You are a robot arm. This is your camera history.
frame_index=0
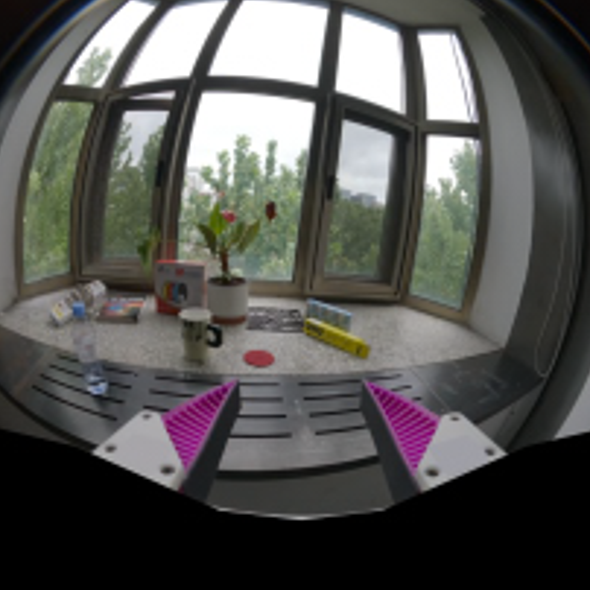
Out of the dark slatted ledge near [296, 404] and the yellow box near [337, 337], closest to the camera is the dark slatted ledge.
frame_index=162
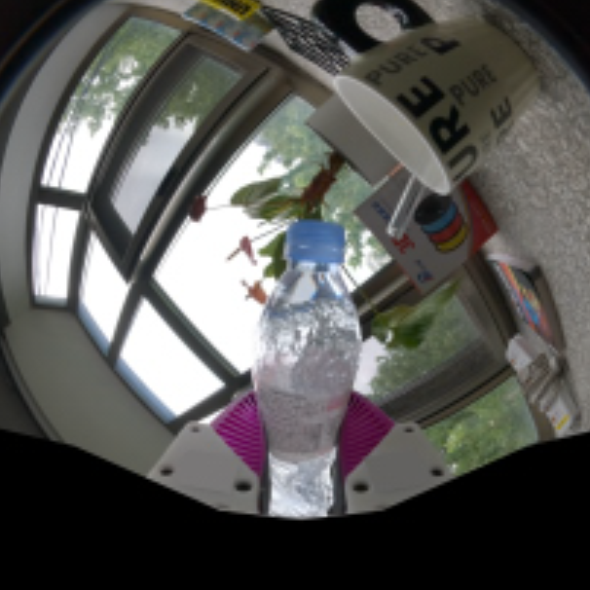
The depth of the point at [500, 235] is 363 mm.
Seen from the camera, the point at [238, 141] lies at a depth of 732 mm.
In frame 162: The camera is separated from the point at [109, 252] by 981 mm.
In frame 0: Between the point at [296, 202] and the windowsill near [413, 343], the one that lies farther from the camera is the point at [296, 202].
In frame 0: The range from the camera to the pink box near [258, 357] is 731 mm.
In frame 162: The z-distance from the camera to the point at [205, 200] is 484 mm.
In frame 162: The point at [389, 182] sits 384 mm from the camera.
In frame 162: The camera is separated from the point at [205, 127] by 653 mm.
